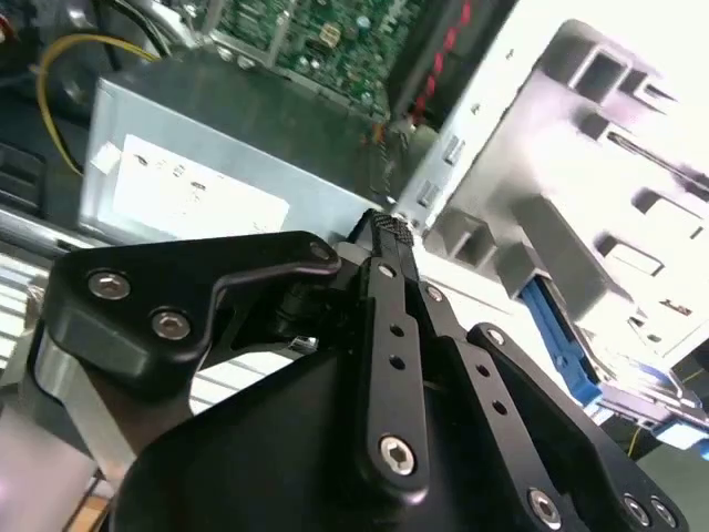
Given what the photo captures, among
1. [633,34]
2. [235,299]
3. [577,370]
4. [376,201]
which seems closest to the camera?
[235,299]

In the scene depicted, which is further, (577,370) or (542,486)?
(577,370)

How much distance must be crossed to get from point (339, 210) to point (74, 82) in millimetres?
257

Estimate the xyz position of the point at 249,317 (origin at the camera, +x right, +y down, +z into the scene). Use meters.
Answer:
(-0.024, 0.013, 0.104)

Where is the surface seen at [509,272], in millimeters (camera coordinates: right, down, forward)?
(140, 7, 392)

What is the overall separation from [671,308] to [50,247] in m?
0.523

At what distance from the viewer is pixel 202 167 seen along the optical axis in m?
0.205

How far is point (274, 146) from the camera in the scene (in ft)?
0.693

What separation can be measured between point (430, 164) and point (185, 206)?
12.0 centimetres

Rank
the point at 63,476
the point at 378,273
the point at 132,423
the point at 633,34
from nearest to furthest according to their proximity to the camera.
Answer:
the point at 132,423 → the point at 378,273 → the point at 633,34 → the point at 63,476

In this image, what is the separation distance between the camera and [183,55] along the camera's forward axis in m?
0.257

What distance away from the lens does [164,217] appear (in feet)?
0.719

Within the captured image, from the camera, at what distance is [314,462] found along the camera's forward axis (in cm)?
6.5

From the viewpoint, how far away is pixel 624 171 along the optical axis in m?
0.353

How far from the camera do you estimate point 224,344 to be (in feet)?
0.315

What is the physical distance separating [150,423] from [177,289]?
2.3 cm

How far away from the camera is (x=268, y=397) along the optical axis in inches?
2.87

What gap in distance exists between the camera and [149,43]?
0.309 metres

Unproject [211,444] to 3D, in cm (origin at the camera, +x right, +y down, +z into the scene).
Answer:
(-1.9, 2.5, 6.0)

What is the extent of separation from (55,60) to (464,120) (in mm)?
304

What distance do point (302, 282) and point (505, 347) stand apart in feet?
0.178

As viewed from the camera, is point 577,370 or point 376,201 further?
point 577,370

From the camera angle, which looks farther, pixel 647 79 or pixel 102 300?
pixel 647 79
